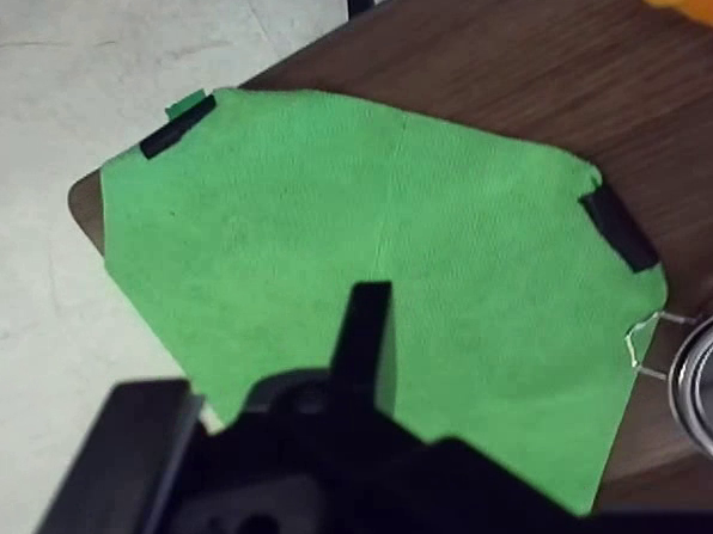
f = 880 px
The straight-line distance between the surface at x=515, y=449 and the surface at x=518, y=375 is 0.049 metres.
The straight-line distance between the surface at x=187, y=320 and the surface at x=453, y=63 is 0.220 metres.
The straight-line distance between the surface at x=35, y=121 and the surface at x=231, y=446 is 1.293 metres.
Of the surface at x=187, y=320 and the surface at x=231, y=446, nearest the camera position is the surface at x=231, y=446.
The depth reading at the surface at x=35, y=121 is 1.311 metres.
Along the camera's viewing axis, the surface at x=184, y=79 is 1.208 metres out.
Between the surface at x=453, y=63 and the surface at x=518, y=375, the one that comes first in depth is the surface at x=453, y=63.
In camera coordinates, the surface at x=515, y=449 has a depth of 0.491 metres.
